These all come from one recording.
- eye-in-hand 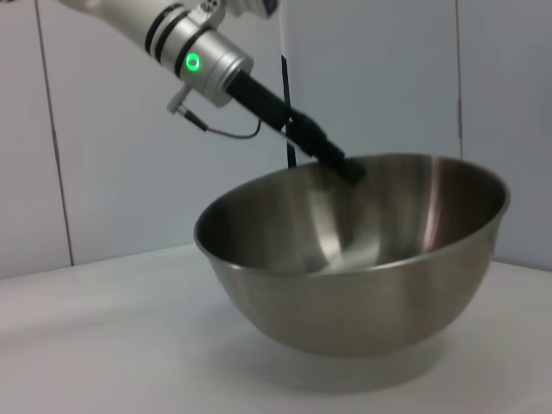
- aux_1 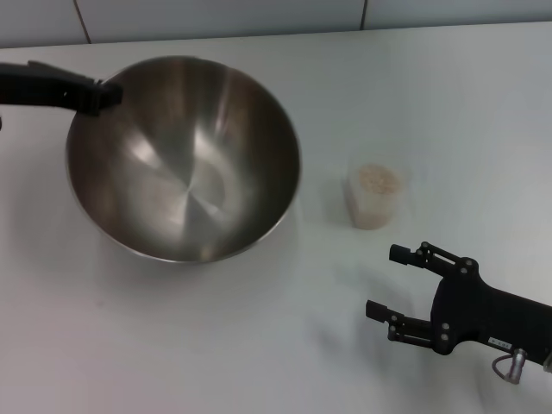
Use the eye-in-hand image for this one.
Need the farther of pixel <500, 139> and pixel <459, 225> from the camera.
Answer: pixel <500, 139>
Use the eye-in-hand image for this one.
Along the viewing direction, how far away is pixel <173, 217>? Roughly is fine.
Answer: approx. 90 cm
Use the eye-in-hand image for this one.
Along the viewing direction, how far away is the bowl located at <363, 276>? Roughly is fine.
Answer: approx. 29 cm
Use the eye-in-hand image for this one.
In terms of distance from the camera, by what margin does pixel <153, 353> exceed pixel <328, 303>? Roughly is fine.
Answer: approx. 15 cm
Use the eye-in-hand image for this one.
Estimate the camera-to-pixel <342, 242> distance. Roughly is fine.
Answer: approx. 47 cm
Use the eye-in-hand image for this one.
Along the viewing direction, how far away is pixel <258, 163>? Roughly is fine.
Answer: approx. 97 cm
